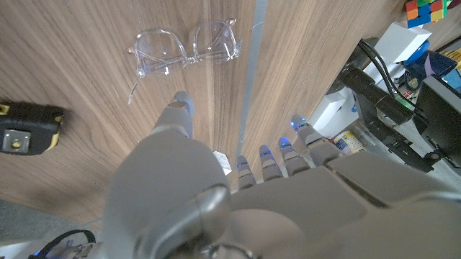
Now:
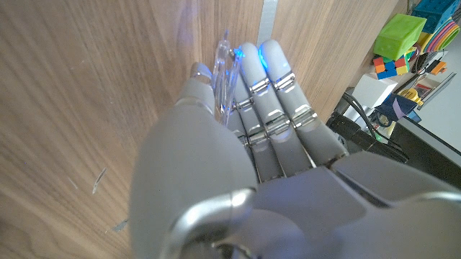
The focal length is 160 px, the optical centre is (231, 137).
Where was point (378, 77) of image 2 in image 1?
[408, 25]
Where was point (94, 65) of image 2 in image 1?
out of view
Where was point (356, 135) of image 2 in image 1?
[368, 89]
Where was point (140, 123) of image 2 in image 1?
[160, 45]
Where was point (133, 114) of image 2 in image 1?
[155, 36]
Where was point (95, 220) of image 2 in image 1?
[131, 129]
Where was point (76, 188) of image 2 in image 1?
[117, 96]
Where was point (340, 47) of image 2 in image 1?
out of view
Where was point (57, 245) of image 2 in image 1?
[107, 143]
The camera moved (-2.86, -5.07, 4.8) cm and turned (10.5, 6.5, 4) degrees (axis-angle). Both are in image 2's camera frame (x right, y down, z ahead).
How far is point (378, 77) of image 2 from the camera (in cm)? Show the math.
Same point in image 1: (408, 25)
Lens distortion: small, but non-square pixels can throw off triangulation
Estimated depth: about 42.8 cm
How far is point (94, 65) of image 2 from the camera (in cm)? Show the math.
Same point in image 1: out of view, so can't triangulate
Estimated depth: about 11.8 cm
